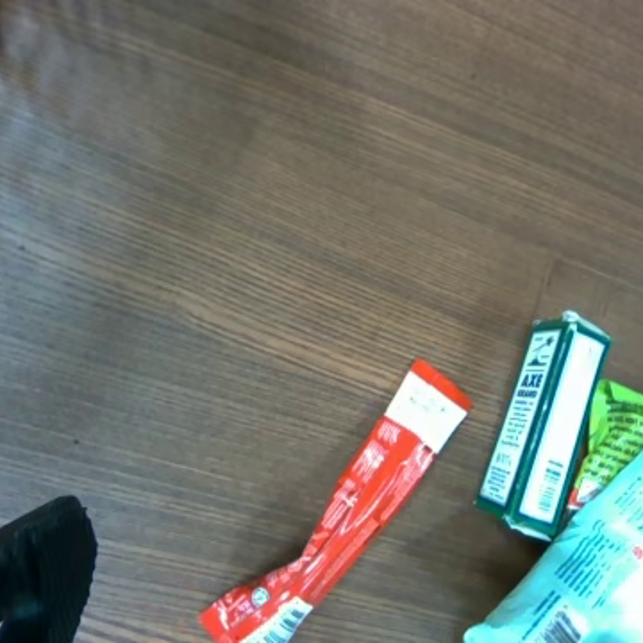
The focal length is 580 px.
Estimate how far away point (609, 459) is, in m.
0.264
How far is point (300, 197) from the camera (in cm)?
27.1
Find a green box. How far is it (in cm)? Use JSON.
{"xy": [543, 436], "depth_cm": 25.2}
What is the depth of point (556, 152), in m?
0.311
